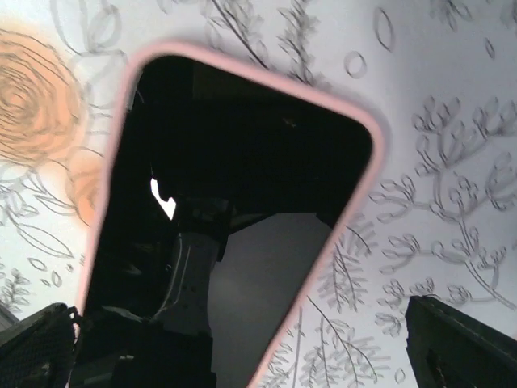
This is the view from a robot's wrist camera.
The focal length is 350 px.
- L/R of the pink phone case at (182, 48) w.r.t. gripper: left
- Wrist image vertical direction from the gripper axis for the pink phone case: up
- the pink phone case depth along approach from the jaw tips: 3.2 cm
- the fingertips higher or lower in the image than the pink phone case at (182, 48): lower
